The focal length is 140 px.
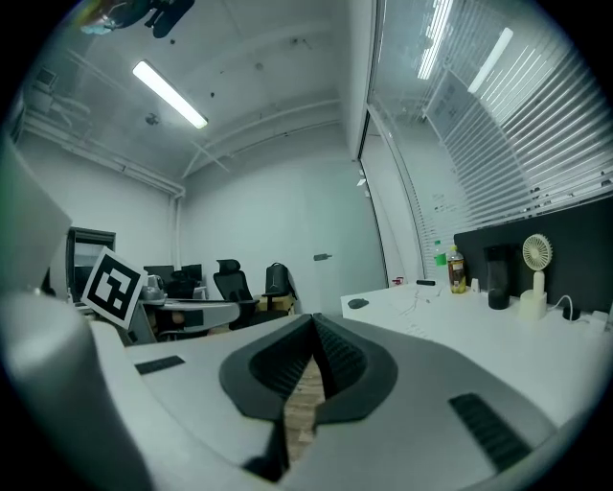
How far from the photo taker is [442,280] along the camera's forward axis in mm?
564

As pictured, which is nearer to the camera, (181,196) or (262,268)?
(262,268)

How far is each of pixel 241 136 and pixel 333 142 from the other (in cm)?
174.5

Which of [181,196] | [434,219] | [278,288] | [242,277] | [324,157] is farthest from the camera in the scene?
[181,196]

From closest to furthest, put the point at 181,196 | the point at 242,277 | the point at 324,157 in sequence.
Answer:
the point at 242,277 → the point at 324,157 → the point at 181,196

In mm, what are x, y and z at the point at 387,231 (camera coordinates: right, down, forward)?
(1149, -156, 1990)

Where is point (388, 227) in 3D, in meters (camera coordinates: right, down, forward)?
(1.169, -0.213, 1.995)

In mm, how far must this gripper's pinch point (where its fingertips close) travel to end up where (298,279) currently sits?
1955

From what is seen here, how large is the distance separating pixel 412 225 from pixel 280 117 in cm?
272.7

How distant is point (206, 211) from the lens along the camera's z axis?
2.48 meters

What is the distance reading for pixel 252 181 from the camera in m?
2.35

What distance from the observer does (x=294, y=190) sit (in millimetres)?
2161

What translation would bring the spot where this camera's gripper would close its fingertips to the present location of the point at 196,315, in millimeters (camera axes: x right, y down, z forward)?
(-121, 29, 23)

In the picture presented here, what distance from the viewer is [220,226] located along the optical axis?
2369 millimetres

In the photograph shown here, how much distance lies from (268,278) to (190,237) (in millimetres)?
2014

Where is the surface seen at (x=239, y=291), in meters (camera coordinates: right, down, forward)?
(-0.793, 0.557, 1.514)

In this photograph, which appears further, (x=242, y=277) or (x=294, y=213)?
(x=294, y=213)

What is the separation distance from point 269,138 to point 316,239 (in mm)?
2148

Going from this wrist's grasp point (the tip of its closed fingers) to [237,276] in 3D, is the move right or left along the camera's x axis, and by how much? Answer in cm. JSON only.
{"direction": "left", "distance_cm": 84.7}

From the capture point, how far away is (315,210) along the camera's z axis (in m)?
1.93

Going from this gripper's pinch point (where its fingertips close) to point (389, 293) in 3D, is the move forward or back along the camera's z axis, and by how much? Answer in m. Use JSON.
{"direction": "forward", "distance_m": 0.601}

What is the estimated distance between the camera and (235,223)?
231.6 cm

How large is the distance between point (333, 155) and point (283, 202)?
1.11 meters

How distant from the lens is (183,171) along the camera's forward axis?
2.44 metres

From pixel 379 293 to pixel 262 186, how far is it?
2.30 meters

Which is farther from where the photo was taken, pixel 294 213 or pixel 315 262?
pixel 294 213

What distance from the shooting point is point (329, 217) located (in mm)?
1889
